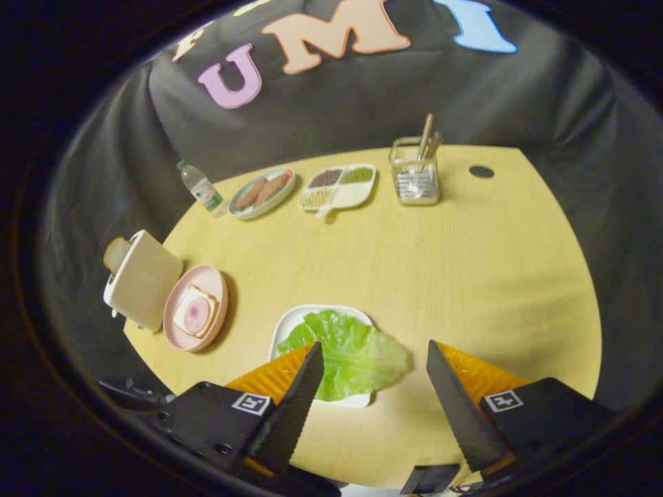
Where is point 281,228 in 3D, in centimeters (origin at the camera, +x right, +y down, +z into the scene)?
(-10.7, -4.7, 47.0)

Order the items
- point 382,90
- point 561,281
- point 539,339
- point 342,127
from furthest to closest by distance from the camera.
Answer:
point 342,127
point 382,90
point 561,281
point 539,339

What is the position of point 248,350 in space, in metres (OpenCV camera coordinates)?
(-0.139, 0.177, 0.307)

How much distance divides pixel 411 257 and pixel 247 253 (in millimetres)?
331

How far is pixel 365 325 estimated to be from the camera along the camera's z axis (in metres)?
0.252

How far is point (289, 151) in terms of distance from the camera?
750 millimetres

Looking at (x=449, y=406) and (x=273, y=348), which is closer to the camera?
(x=449, y=406)

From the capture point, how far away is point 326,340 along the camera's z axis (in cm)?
25.3

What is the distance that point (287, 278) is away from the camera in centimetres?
37.2

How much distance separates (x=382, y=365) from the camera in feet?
0.702

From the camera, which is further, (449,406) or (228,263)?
(228,263)

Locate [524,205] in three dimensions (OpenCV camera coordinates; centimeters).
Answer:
(33.6, -9.6, 28.9)

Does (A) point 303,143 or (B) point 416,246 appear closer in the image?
(B) point 416,246

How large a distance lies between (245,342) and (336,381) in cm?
17.7

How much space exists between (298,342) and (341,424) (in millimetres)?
135

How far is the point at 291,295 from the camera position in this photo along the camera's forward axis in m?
0.346

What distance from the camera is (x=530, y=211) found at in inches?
10.89

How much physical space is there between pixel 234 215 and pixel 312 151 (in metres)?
0.378

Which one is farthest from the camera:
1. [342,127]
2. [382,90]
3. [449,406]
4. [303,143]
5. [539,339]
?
[303,143]

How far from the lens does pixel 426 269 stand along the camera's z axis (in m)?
0.286

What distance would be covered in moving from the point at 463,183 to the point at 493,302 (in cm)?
28.0

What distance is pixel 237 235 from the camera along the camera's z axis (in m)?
0.527

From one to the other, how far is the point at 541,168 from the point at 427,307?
61.7cm
